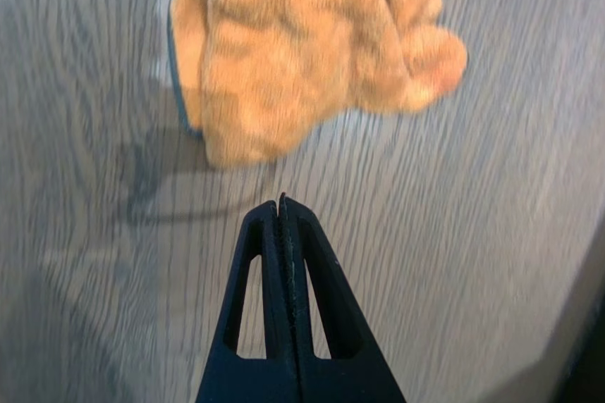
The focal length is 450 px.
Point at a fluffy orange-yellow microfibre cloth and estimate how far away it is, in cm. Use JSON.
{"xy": [295, 47], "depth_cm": 26.0}
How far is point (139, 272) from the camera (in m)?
0.349
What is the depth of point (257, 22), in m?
0.252
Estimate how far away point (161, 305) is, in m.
0.362
